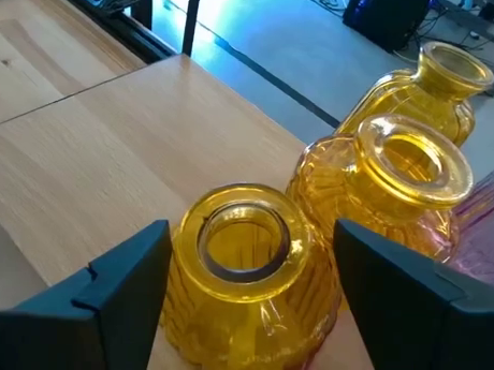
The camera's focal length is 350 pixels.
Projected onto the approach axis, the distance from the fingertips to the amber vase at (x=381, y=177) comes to 2.0cm.
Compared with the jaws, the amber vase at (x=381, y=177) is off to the right.
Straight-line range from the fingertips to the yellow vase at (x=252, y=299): 2.1cm.
